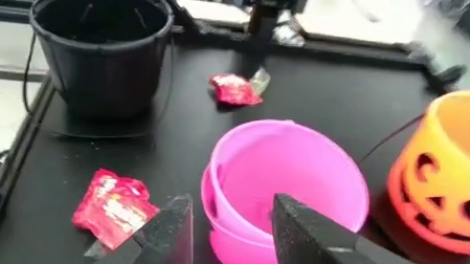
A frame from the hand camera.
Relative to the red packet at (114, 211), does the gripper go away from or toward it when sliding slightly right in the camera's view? Away from
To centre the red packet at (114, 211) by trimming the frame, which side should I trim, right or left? Right
